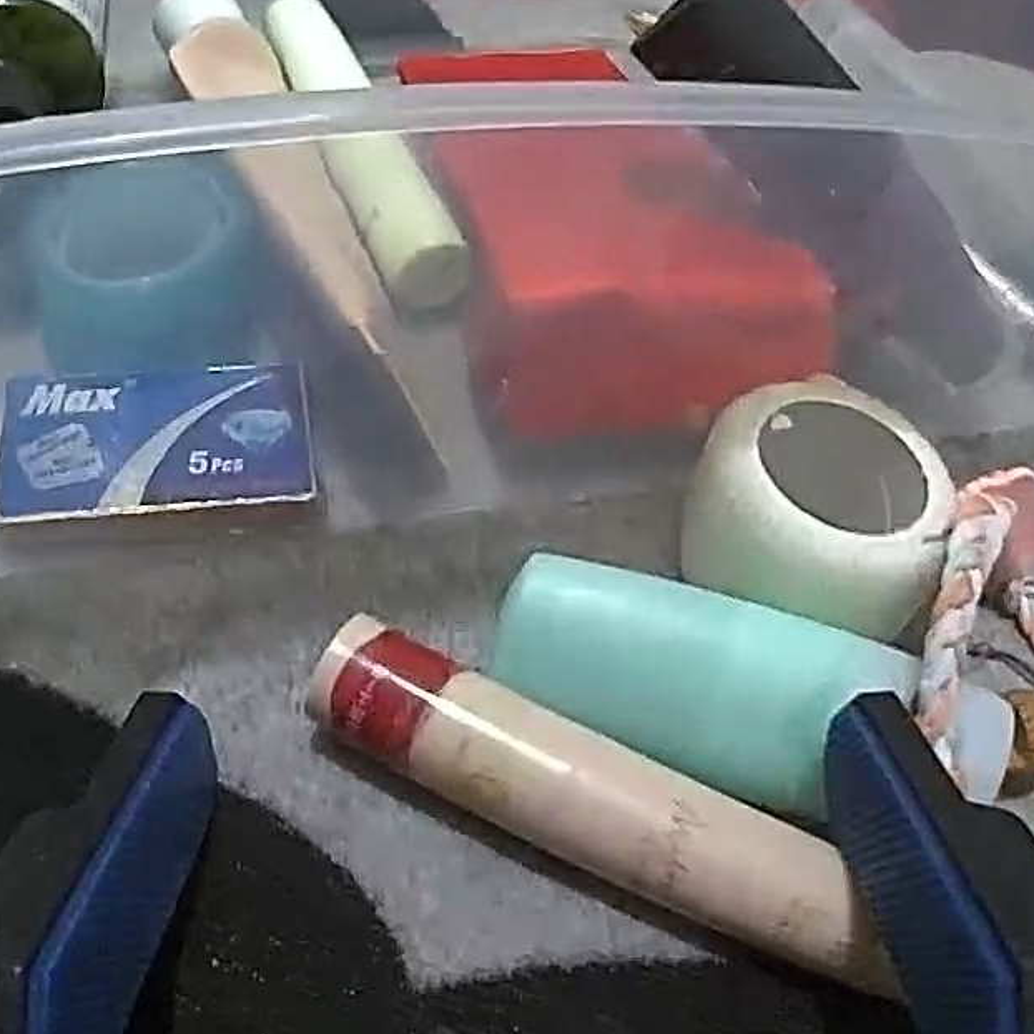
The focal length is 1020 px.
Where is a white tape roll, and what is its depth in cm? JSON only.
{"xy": [815, 504], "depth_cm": 13.4}
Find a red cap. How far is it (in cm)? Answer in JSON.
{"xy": [389, 692], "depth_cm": 11.7}
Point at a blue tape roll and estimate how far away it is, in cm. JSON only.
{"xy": [142, 263], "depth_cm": 9.9}
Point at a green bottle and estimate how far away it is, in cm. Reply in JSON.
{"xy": [17, 30], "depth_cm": 16.4}
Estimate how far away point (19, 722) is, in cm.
11.8
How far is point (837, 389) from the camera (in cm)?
14.9
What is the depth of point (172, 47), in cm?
20.9
